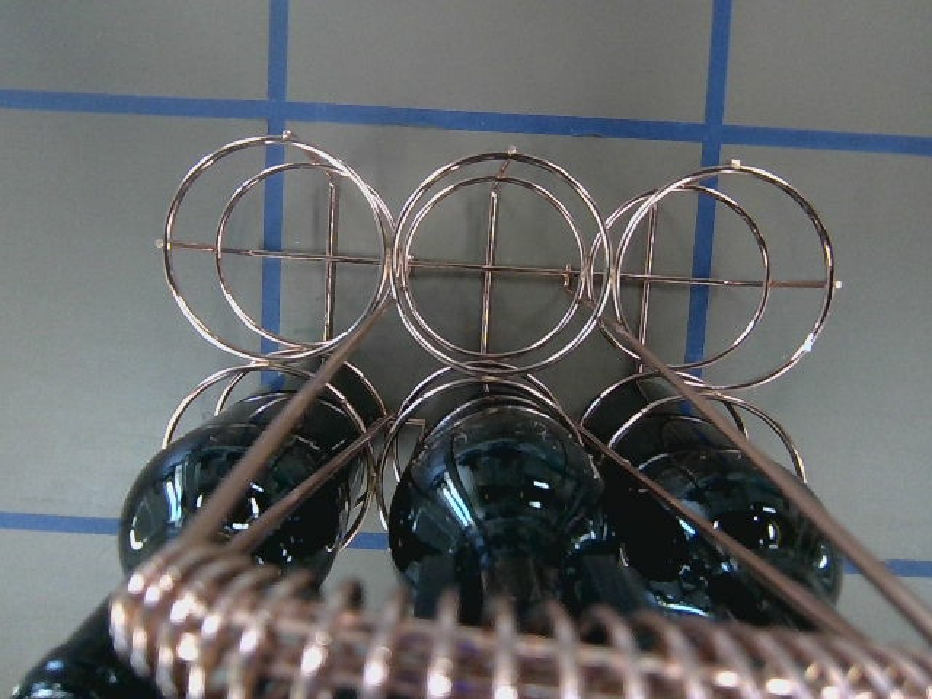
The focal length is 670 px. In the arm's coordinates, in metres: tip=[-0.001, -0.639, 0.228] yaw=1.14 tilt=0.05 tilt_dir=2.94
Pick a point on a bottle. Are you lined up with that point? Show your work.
Bottle: pixel (497, 516)
Spot straight below the gripper: (496, 434)
Gap right in the image: about -0.005 m
Gap up in the image: about 0.015 m, after correcting for the viewing angle (in raw pixels, the point is below the landing spot)
Image right, in the arm's axes = (cos(yaw), sin(yaw)) = (cos(1.14), sin(1.14)) = (0.418, 0.909)
Image up, in the arm's axes = (-sin(yaw), cos(yaw)) = (-0.909, 0.418)
Move = gap right * image right + gap up * image up = -0.005 * (0.418, 0.909) + 0.015 * (-0.909, 0.418) = (-0.016, 0.002) m
Target = tip + move = (-0.001, -0.639) + (-0.016, 0.002) = (-0.017, -0.637) m
Distance to move = sqrt((-0.016)^2 + 0.002^2) = 0.016 m
Lined up (within 0.02 m)? 0.016 < 0.02, so yes
